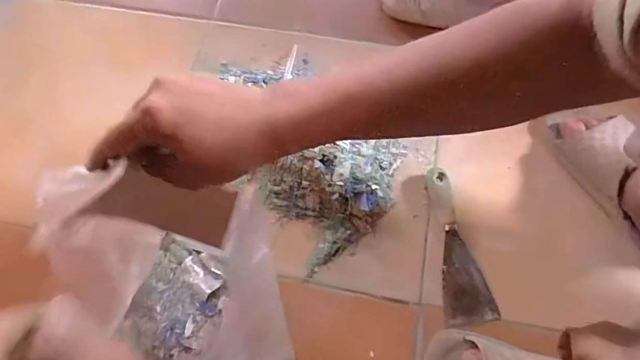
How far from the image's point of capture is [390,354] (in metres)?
0.51

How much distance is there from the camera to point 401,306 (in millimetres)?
524

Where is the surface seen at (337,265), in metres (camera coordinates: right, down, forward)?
(0.024, 0.113, 0.549)

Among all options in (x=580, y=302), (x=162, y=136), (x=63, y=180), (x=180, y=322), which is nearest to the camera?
(x=162, y=136)

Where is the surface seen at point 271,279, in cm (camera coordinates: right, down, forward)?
(-5.2, 10.7, 44.5)

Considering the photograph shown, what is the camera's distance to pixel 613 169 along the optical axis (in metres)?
0.52

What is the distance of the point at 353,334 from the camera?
515 millimetres

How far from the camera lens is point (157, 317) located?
1.543 ft

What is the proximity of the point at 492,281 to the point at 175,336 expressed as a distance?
1.271 ft

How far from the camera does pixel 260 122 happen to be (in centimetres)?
26.2

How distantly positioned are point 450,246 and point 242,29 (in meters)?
0.48

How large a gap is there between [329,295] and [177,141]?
338 mm

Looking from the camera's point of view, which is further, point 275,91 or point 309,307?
point 309,307

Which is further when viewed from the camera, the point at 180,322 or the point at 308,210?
the point at 308,210

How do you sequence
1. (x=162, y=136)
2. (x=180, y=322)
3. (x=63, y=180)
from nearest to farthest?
(x=162, y=136), (x=63, y=180), (x=180, y=322)

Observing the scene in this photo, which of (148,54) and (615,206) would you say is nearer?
(615,206)

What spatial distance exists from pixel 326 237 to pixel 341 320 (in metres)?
0.11

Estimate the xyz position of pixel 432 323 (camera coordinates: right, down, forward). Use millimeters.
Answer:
(139, 177, 513)

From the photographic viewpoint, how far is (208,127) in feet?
0.84

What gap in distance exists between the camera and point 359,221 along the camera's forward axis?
0.56 m

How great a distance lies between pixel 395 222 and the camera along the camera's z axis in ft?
1.87

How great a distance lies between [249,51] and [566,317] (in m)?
0.59

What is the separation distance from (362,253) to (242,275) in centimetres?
18.5
